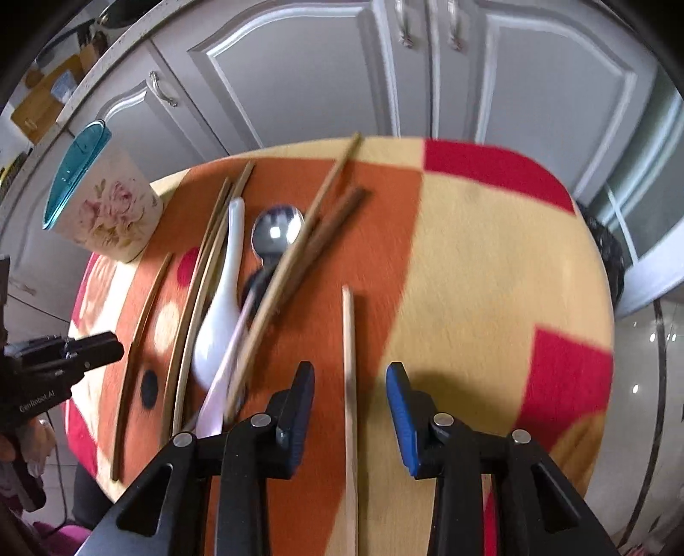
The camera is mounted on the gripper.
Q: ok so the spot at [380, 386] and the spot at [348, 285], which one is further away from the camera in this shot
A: the spot at [348, 285]
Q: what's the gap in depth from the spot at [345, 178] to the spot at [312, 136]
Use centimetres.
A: 26.5 cm
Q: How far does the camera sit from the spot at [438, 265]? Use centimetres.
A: 14.7 cm
